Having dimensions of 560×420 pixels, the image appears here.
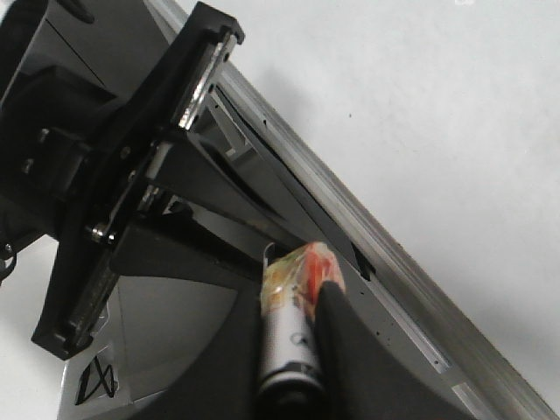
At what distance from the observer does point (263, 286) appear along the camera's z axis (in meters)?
0.112

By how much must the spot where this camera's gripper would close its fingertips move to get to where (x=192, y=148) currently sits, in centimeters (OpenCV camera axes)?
(-3.4, -5.1, 4.3)

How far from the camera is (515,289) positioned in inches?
7.18

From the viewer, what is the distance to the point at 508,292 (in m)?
0.185

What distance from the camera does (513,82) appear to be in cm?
17.0

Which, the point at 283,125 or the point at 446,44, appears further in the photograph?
the point at 283,125

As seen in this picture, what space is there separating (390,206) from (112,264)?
13.5 centimetres

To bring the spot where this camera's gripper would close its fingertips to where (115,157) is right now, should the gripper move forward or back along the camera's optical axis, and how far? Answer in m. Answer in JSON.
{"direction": "forward", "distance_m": 0.042}

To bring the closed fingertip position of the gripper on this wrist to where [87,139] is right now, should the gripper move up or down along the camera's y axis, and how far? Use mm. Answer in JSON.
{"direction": "up", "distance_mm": 54}

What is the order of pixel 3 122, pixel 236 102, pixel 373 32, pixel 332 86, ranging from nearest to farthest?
pixel 3 122
pixel 373 32
pixel 332 86
pixel 236 102

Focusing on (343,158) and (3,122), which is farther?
(343,158)

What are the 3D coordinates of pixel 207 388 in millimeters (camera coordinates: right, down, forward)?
(-12, 30, 68)

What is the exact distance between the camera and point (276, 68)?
0.270m

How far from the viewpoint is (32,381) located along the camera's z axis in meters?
0.412

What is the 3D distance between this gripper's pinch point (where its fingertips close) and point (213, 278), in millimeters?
58

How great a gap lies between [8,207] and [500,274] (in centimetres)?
20.5

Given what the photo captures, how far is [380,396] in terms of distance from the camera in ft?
0.210

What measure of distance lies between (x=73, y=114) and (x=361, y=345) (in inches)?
5.30

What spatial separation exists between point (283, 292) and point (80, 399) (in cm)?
43.6

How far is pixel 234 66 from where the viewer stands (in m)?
0.304

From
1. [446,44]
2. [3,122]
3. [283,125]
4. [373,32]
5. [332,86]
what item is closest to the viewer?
[3,122]

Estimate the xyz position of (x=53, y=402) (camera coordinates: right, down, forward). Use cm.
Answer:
(-21.9, 19.3, 41.2)

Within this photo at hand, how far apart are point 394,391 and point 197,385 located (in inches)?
1.22

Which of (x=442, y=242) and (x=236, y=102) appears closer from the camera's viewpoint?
(x=442, y=242)

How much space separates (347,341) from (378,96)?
16.0 cm

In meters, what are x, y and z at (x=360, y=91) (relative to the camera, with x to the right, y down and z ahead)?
(0.040, -0.057, 0.223)

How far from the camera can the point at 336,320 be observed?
0.088 meters
